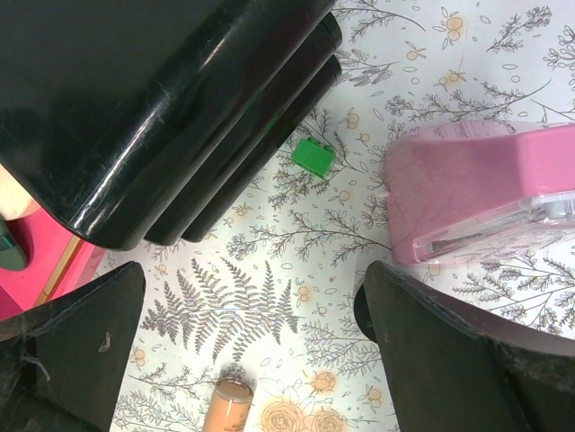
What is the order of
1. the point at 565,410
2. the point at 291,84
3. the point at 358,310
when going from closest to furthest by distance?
the point at 565,410
the point at 291,84
the point at 358,310

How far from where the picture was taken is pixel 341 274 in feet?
1.16

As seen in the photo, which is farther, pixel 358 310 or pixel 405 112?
pixel 405 112

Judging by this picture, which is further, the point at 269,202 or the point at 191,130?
the point at 269,202

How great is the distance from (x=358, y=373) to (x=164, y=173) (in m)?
0.25

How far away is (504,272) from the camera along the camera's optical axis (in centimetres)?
33.6

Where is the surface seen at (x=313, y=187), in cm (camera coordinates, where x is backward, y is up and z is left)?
(-35.8, 2.6, -2.3)

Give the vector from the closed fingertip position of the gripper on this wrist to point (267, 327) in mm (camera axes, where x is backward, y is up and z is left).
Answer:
(-212, -83, 6)

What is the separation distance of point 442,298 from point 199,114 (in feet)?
0.48

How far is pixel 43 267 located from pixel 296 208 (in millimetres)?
212

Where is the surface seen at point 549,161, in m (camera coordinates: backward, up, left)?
(-0.150, 0.020, -0.096)

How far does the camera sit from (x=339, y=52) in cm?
35.8

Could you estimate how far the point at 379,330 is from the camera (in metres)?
0.13

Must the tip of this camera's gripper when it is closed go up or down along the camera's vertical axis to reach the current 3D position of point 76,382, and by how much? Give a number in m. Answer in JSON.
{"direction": "down", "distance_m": 0.020}

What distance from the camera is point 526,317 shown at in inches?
13.13

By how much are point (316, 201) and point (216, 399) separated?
0.642 feet

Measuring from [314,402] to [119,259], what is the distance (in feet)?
0.76

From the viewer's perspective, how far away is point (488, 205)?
0.18 metres

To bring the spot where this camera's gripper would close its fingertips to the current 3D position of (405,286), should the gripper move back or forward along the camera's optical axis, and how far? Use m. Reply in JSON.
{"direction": "back", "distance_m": 0.036}

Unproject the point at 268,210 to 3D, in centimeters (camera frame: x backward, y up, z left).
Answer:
(-36.3, 0.5, 1.9)

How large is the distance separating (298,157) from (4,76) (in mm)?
210

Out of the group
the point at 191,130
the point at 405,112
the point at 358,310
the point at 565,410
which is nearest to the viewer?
the point at 565,410

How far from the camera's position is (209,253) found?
370 mm

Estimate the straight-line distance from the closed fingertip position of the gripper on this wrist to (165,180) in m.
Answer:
0.09

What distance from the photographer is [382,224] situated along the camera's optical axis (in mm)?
350

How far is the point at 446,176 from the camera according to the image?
0.22m

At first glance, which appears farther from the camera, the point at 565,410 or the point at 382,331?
the point at 382,331
